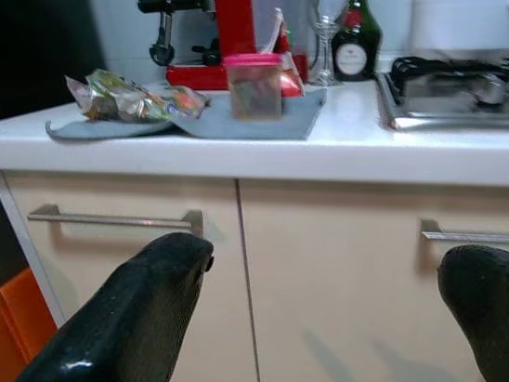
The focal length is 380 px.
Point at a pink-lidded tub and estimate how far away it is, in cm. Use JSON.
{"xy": [253, 73], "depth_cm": 39.5}
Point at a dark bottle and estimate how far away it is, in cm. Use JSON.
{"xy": [356, 42], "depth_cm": 70.8}
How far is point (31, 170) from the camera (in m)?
0.420
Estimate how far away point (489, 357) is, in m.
0.084
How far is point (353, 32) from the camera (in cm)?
69.7
